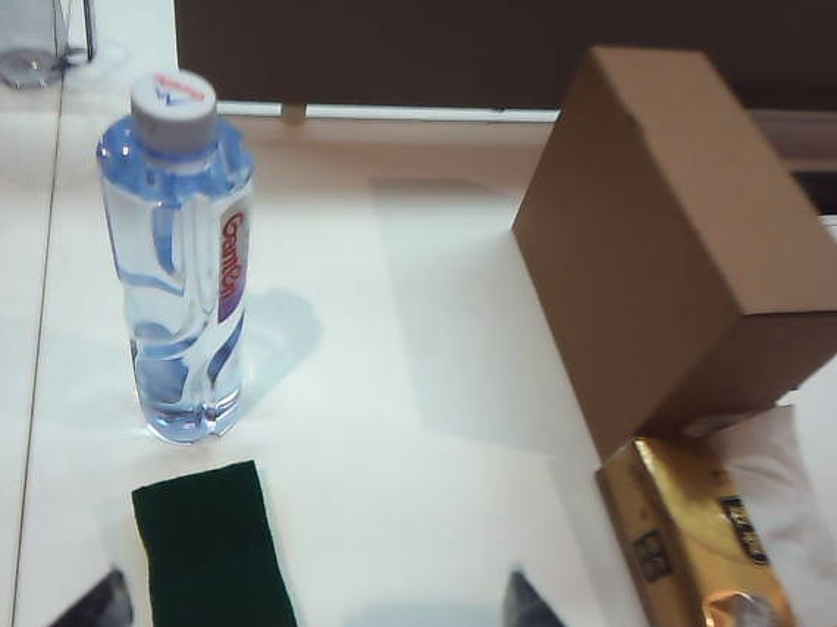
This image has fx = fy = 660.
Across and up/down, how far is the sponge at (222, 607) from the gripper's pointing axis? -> The alignment correction needed for the sponge at (222, 607) in the gripper frame is 7.4 cm to the left and 21.4 cm down.
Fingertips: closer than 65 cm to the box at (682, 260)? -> yes
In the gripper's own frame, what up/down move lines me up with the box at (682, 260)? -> The up/down move of the end effector in its own frame that lines it up with the box at (682, 260) is 6.8 cm down.
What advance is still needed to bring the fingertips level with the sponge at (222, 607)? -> 16.8 cm along the approach axis.
